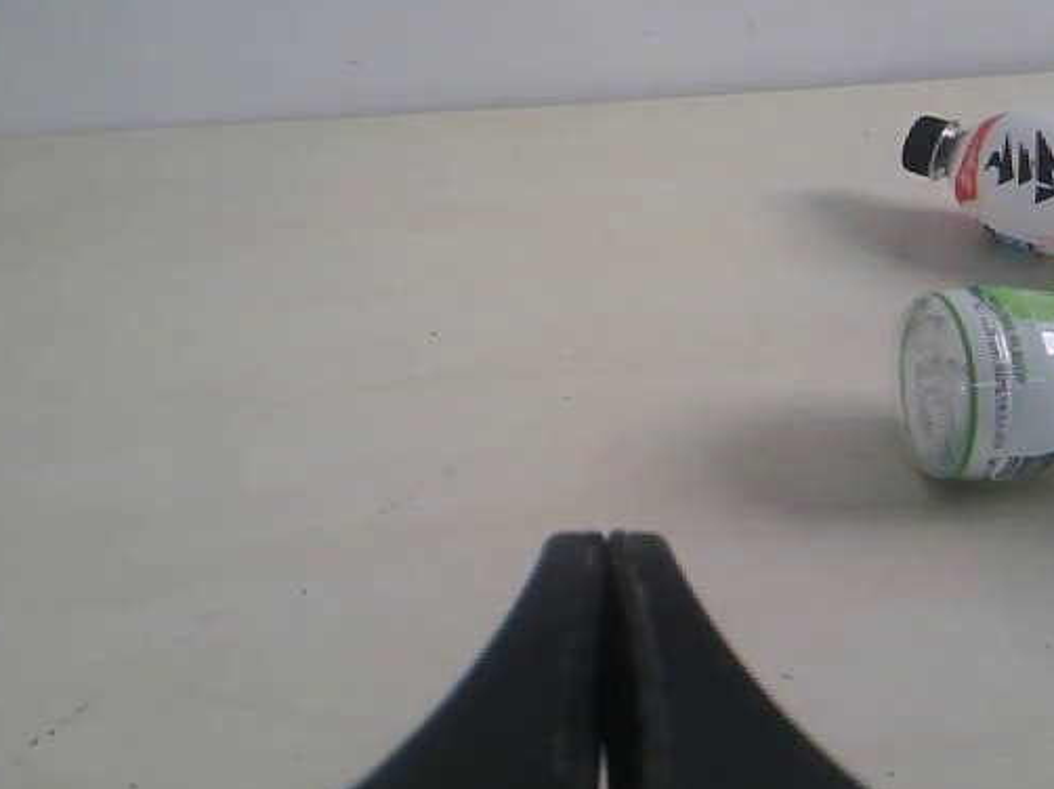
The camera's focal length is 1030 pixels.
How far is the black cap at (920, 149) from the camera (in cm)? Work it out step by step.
Actual size ~ 3.0 cm
Endpoints: (911, 170), (935, 116)
Size in the image = sqrt((935 - 911)**2 + (170 - 116)**2) = 59 px
Distance = focal length * actual size / size in the image = 1030 * 3.0 / 59 = 52.4 cm
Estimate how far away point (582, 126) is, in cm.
64.2
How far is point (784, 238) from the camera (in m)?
0.531
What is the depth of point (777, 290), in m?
0.490
